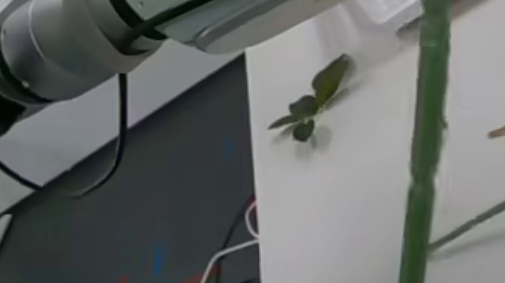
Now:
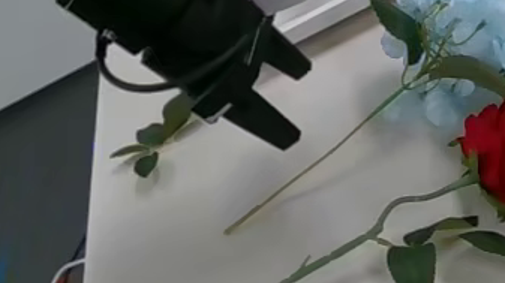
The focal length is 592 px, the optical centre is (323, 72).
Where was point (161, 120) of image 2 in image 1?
[311, 92]
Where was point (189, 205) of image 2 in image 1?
[350, 164]
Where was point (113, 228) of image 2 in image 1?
[280, 190]
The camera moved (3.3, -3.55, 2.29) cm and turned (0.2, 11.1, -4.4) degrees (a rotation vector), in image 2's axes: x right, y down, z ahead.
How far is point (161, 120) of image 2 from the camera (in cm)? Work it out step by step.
Match in image 1: (311, 92)
Lens distortion: small
Corrected for the turn = (311, 92) rotated by (-0.2, -11.1, 4.4) degrees = (193, 89)
Parallax in x = 193 − 161 = 32 px
Pixels from centre = 193 − 323 = -130 px
Depth = (focal length × move right − pixels from centre × move ahead) ÷ parallax = (592 × 3.3 − (-130) × 2.29) ÷ 32 = (1953.6 − (-297.7)) ÷ 32 = 2251.3 ÷ 32 = 70.4 cm
